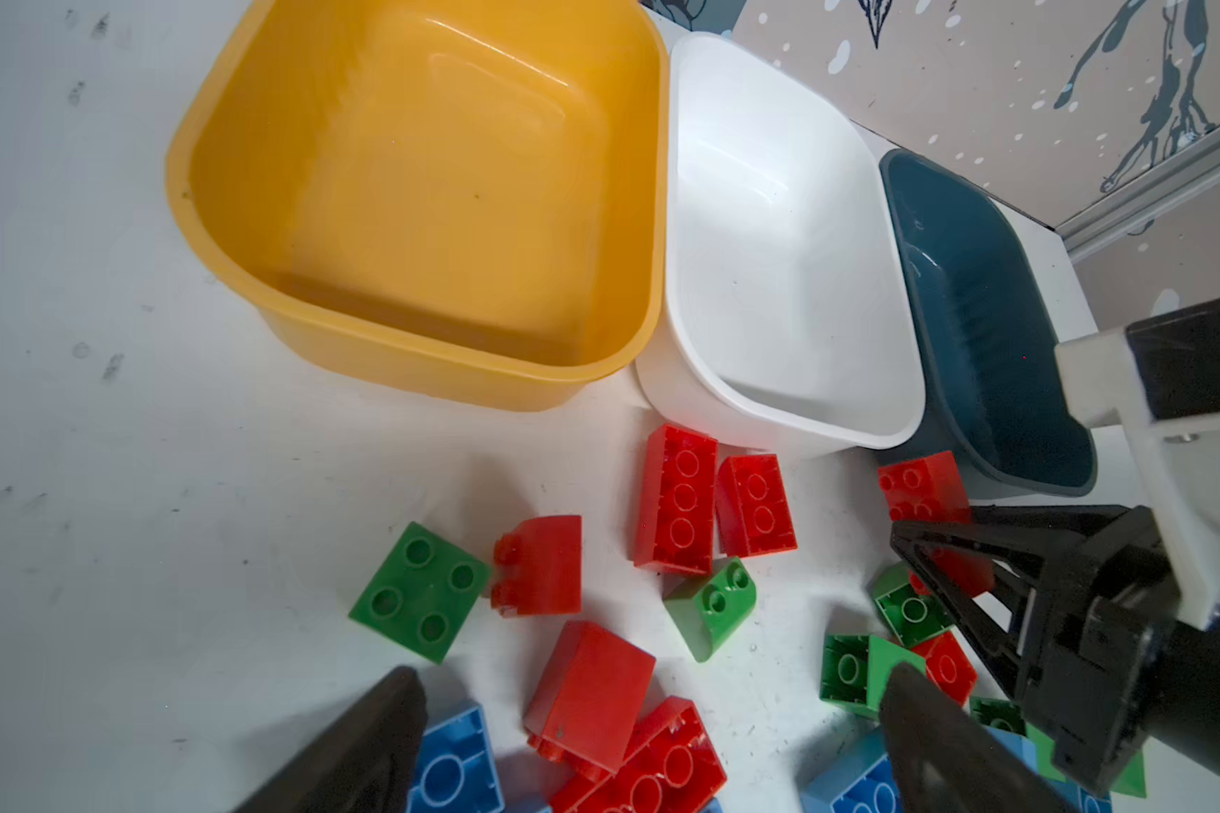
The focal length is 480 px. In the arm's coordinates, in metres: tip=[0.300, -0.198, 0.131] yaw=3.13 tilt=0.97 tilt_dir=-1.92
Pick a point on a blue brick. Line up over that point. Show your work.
Blue brick: pixel (452, 796)
Going straight down, the gripper lands at: (515, 667)
Error right in the picture ~ -0.021 m
Error up in the picture ~ -0.034 m
Picture right, in the arm's axes = (cos(yaw), sin(yaw)) = (cos(3.13), sin(3.13)) = (-1.000, 0.012)
Picture up, in the arm's axes = (-sin(yaw), cos(yaw)) = (-0.012, -1.000)
Move = error right * picture right + error up * picture up = -0.021 * (-1.000, 0.012) + (-0.034) * (-0.012, -1.000) = (0.021, 0.034) m
Target = tip + move = (0.300, -0.198) + (0.021, 0.034) = (0.321, -0.164) m
Length of the move = sqrt(0.021**2 + 0.034**2) = 0.040 m
Already lined up (within 0.02 m)? 0.040 >= 0.02, so no
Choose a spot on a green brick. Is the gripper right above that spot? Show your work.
Green brick: pixel (415, 604)
Going straight down, the gripper lands at: (515, 667)
Error right in the picture ~ -0.041 m
Error up in the picture ~ 0.019 m
Picture right, in the arm's axes = (cos(yaw), sin(yaw)) = (cos(3.13), sin(3.13)) = (-1.000, 0.012)
Picture up, in the arm's axes = (-sin(yaw), cos(yaw)) = (-0.012, -1.000)
Move = error right * picture right + error up * picture up = -0.041 * (-1.000, 0.012) + 0.019 * (-0.012, -1.000) = (0.041, -0.019) m
Target = tip + move = (0.300, -0.198) + (0.041, -0.019) = (0.341, -0.217) m
Length of the move = sqrt(0.041**2 + (-0.019)**2) = 0.045 m
Lined up (within 0.02 m)? 0.045 >= 0.02, so no
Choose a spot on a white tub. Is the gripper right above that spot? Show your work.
White tub: pixel (782, 360)
Going straight down, the gripper lands at: (515, 667)
Error right in the picture ~ 0.155 m
Error up in the picture ~ 0.168 m
Picture right, in the arm's axes = (cos(yaw), sin(yaw)) = (cos(3.13), sin(3.13)) = (-1.000, 0.012)
Picture up, in the arm's axes = (-sin(yaw), cos(yaw)) = (-0.012, -1.000)
Move = error right * picture right + error up * picture up = 0.155 * (-1.000, 0.012) + 0.168 * (-0.012, -1.000) = (-0.157, -0.166) m
Target = tip + move = (0.300, -0.198) + (-0.157, -0.166) = (0.143, -0.364) m
Length of the move = sqrt((-0.157)**2 + (-0.166)**2) = 0.228 m
Lined up (within 0.02 m)? 0.228 >= 0.02, so no
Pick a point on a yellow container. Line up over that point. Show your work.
Yellow container: pixel (419, 154)
Going straight down, the gripper lands at: (515, 667)
Error right in the picture ~ -0.077 m
Error up in the picture ~ 0.227 m
Picture right, in the arm's axes = (cos(yaw), sin(yaw)) = (cos(3.13), sin(3.13)) = (-1.000, 0.012)
Picture up, in the arm's axes = (-sin(yaw), cos(yaw)) = (-0.012, -1.000)
Move = error right * picture right + error up * picture up = -0.077 * (-1.000, 0.012) + 0.227 * (-0.012, -1.000) = (0.074, -0.228) m
Target = tip + move = (0.300, -0.198) + (0.074, -0.228) = (0.374, -0.426) m
Length of the move = sqrt(0.074**2 + (-0.228)**2) = 0.240 m
Already lined up (within 0.02 m)? 0.240 >= 0.02, so no
